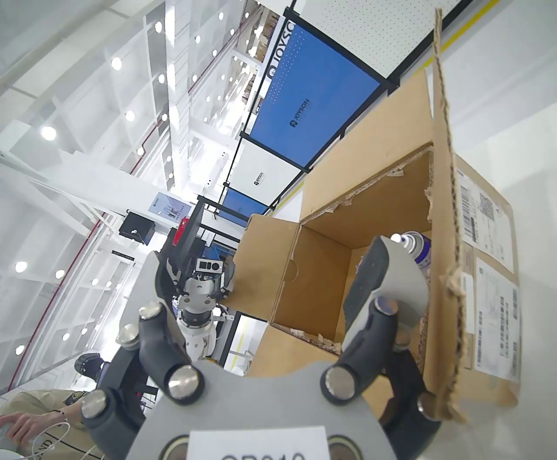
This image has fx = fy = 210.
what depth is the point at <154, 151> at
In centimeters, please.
approximately 500.0 cm
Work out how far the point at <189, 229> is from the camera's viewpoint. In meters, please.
approximately 0.929 m
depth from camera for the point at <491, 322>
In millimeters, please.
approximately 177 mm
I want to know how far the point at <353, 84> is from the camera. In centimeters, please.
approximately 196.1 cm
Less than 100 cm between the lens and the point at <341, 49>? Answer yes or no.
no
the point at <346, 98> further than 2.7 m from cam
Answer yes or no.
no
